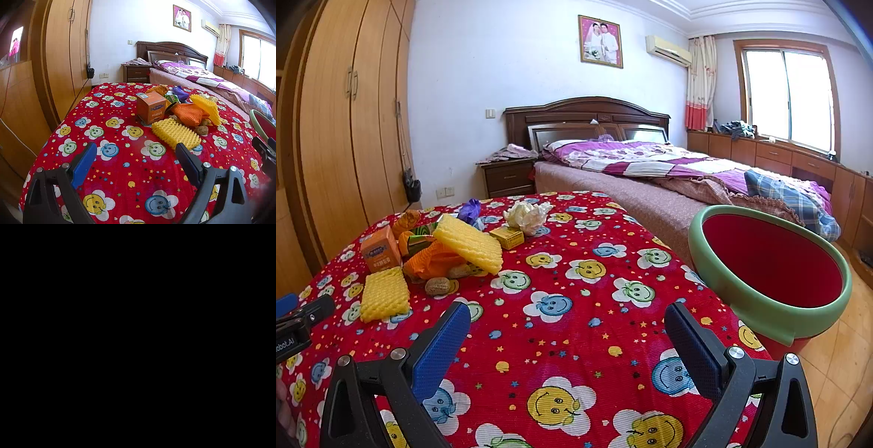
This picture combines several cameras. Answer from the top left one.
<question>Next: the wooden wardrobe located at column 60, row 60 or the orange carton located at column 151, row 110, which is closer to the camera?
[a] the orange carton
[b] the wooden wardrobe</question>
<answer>[a]</answer>
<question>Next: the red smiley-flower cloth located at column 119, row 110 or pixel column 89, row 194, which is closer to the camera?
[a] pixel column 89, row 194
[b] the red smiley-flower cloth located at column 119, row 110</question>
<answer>[a]</answer>
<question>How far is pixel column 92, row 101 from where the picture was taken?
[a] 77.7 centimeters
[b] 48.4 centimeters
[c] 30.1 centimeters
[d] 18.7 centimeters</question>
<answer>[c]</answer>
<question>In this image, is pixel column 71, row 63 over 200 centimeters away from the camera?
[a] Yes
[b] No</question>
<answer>[b]</answer>
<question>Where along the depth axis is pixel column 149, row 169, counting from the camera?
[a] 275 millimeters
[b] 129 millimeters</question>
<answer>[b]</answer>
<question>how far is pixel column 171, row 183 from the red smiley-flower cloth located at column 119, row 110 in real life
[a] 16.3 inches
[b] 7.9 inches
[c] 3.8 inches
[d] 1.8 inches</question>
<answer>[b]</answer>
